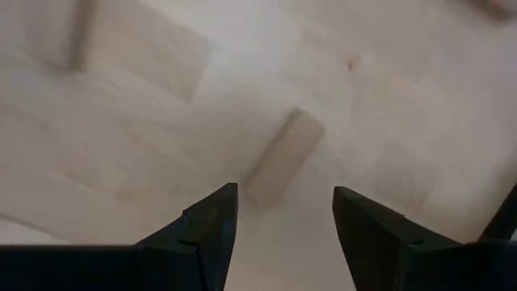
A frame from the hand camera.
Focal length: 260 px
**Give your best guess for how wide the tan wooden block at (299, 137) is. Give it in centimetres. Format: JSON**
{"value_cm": 3.0}

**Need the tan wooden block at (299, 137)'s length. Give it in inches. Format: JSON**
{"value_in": 3.2}

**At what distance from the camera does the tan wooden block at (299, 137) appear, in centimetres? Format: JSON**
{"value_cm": 20.8}

